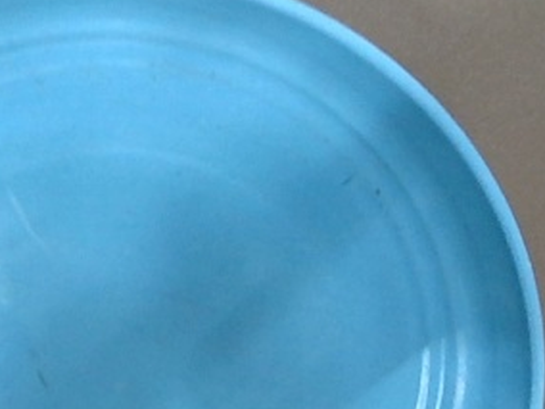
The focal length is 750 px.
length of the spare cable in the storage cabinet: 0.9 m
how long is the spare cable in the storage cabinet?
The spare cable is 0.9 m long.

Is the surface at (256, 283) or the surface at (75, 29) the nearer one?
The surface at (75, 29).

In this picture, how far from the camera is the surface at (338, 352) in inches?
7.3 inches.

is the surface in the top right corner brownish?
yes, it's brownish

Does the plate near (85, 250) fall at a range of less than 12 inches from the camera? (Y/N)
Y.

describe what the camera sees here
A close-up of part of a round, blue, plate-like dish with a raised rim, resting on a plain brownish surface.

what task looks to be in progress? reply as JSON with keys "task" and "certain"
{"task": "unclear, possibly approaching or inspecting a blue dish", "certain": false}

So how far is the plate near (85, 250) from the surface at (123, 141) in inches?
1.1 inches.

